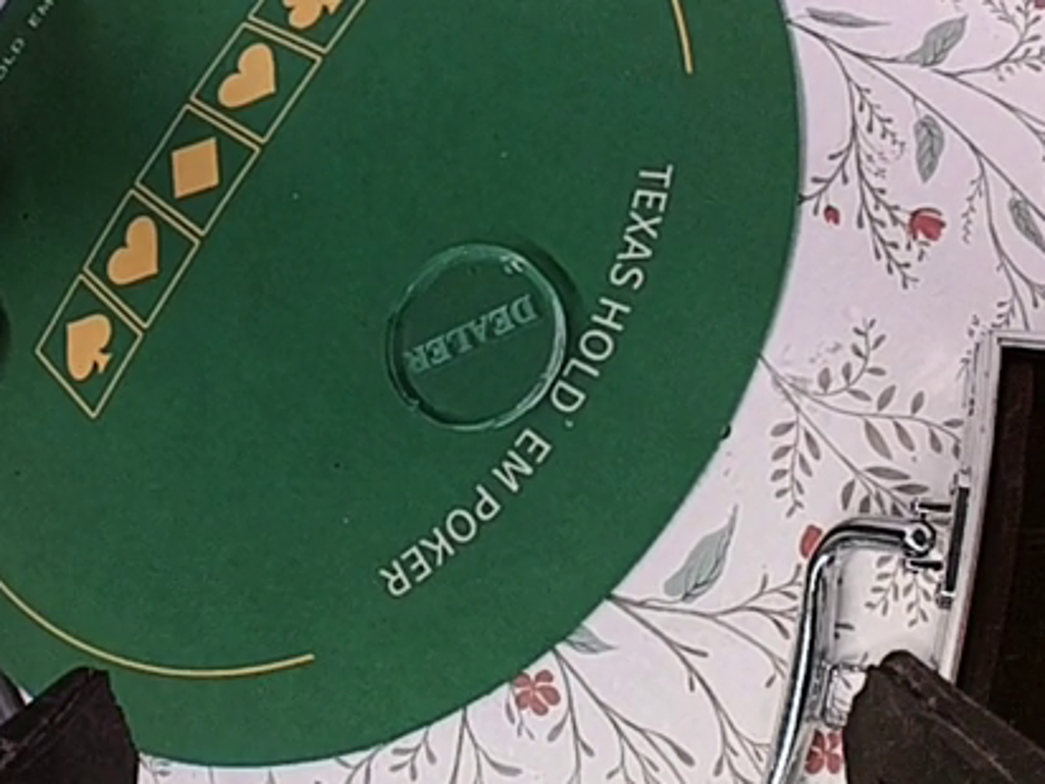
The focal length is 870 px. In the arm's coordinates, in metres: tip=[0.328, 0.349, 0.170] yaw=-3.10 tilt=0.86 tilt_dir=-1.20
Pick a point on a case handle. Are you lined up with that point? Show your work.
Case handle: pixel (911, 536)
Where the gripper would land if lowered straight down: (684, 632)
Gap right in the picture ≈ 0.065 m
Gap up in the picture ≈ 0.021 m
Picture right, in the arm's axes = (cos(yaw), sin(yaw)) = (cos(-3.10), sin(-3.10)) = (-0.999, -0.042)
Picture up, in the arm's axes = (-sin(yaw), cos(yaw)) = (0.042, -0.999)
Move = gap right · picture right + gap up · picture up = 0.065 · (-0.999, -0.042) + 0.021 · (0.042, -0.999) = (-0.064, -0.024) m
Goal = tip + move = (0.328, 0.349) + (-0.064, -0.024) = (0.264, 0.325) m
Length of the move = √((-0.064)² + (-0.024)²) = 0.068 m
Lined up (within 0.02 m)? 0.068 ≥ 0.02, so no
